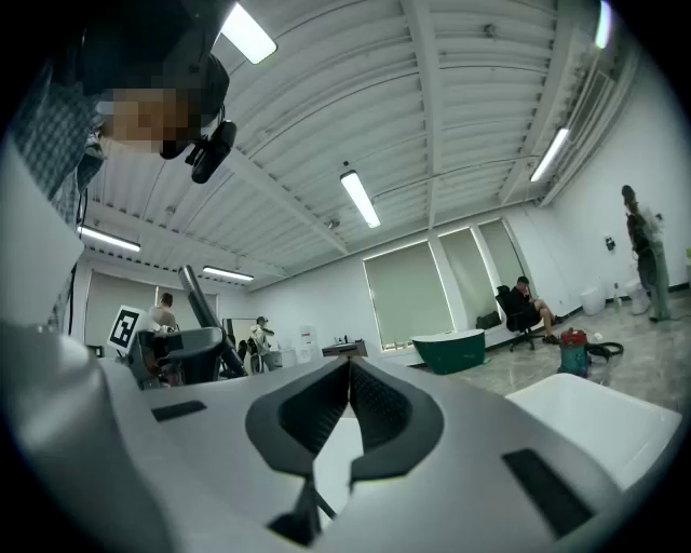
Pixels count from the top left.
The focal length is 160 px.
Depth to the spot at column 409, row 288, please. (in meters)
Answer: Depth: 3.270 m.
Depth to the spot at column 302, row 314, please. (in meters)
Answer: Depth: 3.912 m.
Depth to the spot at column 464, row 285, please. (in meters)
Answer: Depth: 2.841 m.
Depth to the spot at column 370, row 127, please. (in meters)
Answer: Depth: 1.369 m.
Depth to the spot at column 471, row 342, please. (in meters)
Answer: Depth: 2.021 m.
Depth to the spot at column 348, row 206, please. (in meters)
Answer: Depth: 2.476 m.
